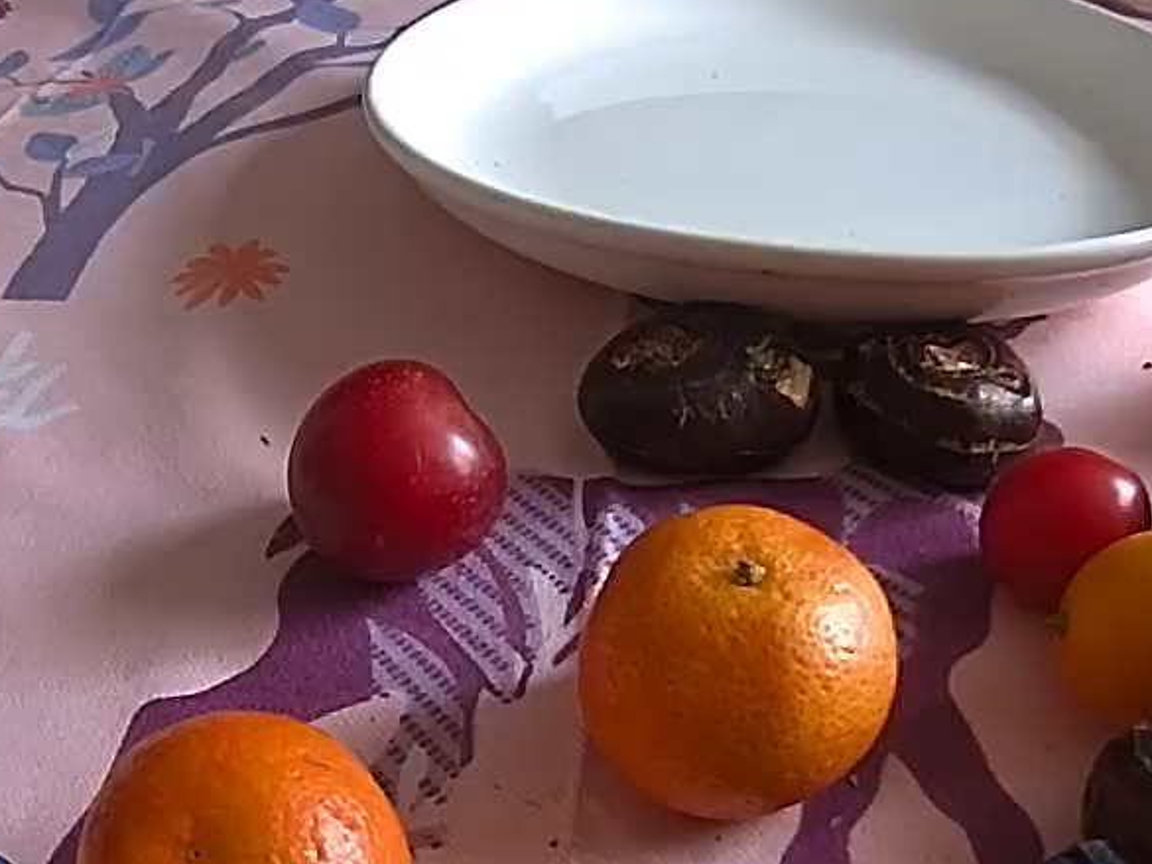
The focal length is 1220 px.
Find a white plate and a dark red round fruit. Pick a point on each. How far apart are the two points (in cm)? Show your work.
White plate: at (798, 130), depth ~ 34.7 cm
Dark red round fruit: at (394, 467), depth ~ 20.5 cm
Gap across the image ~ 15.1 cm
Depth gap = 34.7 - 20.5 = 14.2 cm
Distance = sqrt(gap across the image**2 + depth gap**2) = sqrt(15.1**2 + 14.2**2) = 20.7 cm
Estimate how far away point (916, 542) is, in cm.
22.2
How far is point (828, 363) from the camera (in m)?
0.242
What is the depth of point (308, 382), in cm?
27.5
